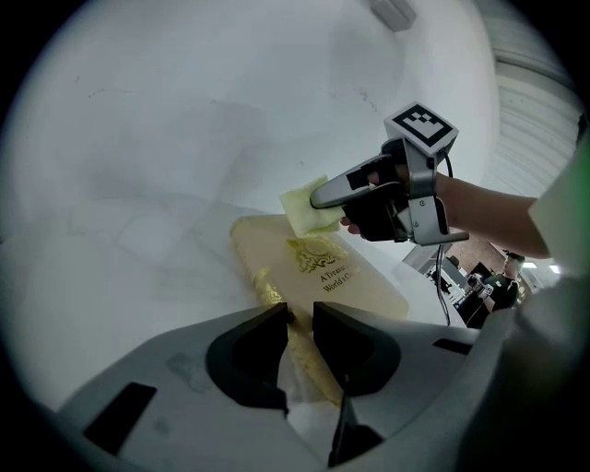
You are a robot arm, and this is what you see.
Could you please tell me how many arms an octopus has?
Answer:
An octopus has eight arms.
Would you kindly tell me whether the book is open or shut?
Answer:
The book is shut.
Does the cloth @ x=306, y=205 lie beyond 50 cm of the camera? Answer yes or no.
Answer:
No.
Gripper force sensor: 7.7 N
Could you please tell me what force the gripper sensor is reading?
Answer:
The gripper force sensor is reading 7.7 N.
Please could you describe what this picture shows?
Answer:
A fisheye view shows a cream book with gold decoration on a white surface, with one gripper near its edge and another, worn on a person's hand, holding a pale yellow piece of material over it.
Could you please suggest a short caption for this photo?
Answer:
A hand-held gripper wipes a cream-coloured book with a pale yellow cloth.
